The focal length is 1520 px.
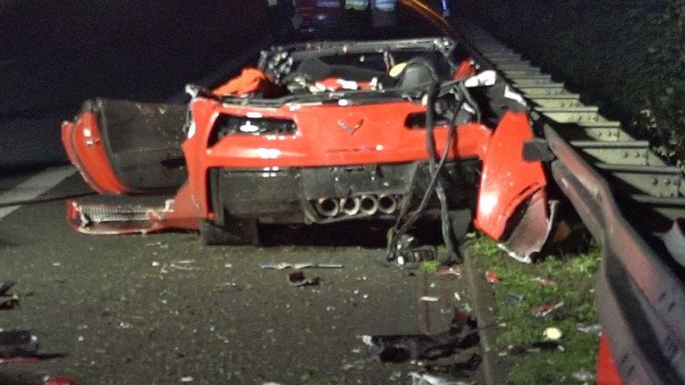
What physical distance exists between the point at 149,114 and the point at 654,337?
761 centimetres

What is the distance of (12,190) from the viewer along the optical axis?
13320mm

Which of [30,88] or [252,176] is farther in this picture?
[30,88]

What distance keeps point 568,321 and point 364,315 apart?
113cm

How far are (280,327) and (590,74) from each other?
16998mm

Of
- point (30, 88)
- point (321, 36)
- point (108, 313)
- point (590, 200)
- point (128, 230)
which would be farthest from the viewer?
point (321, 36)

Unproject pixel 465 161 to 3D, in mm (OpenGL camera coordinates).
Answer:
(762, 194, -9469)

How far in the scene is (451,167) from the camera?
9.47 meters

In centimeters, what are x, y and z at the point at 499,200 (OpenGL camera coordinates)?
(94, -5, -914)

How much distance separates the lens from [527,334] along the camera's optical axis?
24.4 ft

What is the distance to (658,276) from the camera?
467cm

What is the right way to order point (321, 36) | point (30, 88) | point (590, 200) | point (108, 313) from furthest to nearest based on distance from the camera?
point (321, 36) > point (30, 88) > point (108, 313) > point (590, 200)

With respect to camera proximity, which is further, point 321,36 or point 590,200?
point 321,36

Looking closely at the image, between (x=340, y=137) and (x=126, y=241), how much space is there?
6.27 feet

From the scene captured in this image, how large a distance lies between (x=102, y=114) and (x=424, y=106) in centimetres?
302

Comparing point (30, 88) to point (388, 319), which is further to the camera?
point (30, 88)

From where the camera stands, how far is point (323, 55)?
12715 millimetres

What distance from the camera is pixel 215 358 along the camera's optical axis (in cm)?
722

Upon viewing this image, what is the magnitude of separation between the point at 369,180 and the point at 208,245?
4.46 ft

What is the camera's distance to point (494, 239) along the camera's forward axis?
955 centimetres

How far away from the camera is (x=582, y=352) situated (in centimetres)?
700

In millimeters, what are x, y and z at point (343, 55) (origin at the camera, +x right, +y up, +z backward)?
(12, 1162, -13087)

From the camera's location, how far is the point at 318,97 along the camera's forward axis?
388 inches
